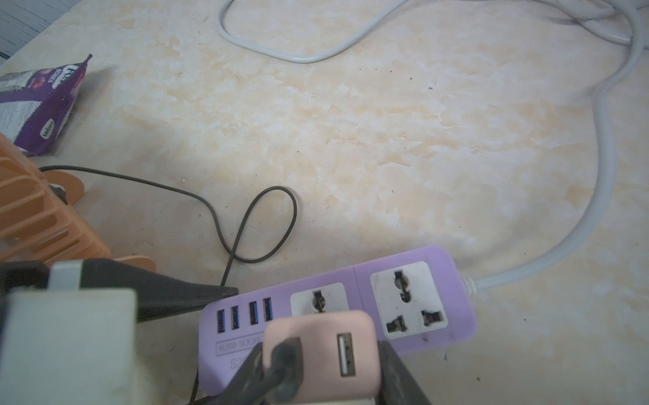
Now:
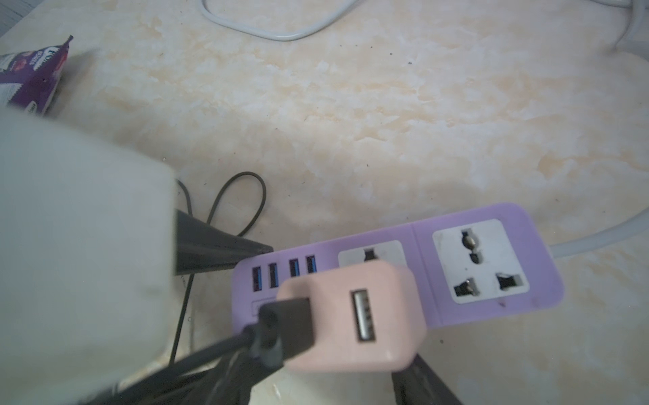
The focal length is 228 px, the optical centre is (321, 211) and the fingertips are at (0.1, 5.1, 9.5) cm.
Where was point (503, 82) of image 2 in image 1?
[525, 110]
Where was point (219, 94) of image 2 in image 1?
[238, 115]
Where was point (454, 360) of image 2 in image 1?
out of view
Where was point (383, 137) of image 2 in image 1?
[407, 162]
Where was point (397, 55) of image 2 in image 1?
[417, 80]
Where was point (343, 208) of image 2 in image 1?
[370, 235]
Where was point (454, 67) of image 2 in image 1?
[475, 93]
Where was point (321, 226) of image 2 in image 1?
[347, 254]
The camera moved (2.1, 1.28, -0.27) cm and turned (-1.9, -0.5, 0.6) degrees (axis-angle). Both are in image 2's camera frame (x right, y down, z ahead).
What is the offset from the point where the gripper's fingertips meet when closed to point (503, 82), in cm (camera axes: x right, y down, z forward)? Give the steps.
Match in image 1: (525, 110)
Lens distortion: small
Without the rotation = (525, 110) rotated by (1.9, 0.5, -0.6) degrees = (531, 98)
Parallax in x = 531 − 503 = 28 px
Pixels from centre = 531 − 321 = 210 px
Depth = (focal length × move right − pixels from centre × move ahead) ÷ parallax = (228 × 2.1 − 210 × (-0.27)) ÷ 28 = (478.8 − (-56.7)) ÷ 28 = 535.5 ÷ 28 = 19.1 cm
Right of the camera ≈ 15.4 cm
Down from the camera ≈ -10.2 cm
Offset = (right, down, depth) − fingertips = (15.4, -10.2, 19.1) − (0.1, 5.1, 9.5) = (15.3, -15.3, 9.6) cm
Between the fingers? no
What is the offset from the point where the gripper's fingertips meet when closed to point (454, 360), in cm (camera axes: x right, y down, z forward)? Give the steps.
Match in image 1: out of view, so can't triangulate
Depth ≈ 13.5 cm
Right of the camera ≈ 8.0 cm
Down from the camera ≈ 8.3 cm
Offset = (right, down, depth) − fingertips = (8.0, 8.3, 13.5) − (0.1, 5.1, 9.5) = (7.9, 3.2, 4.0) cm
Between the fingers? no
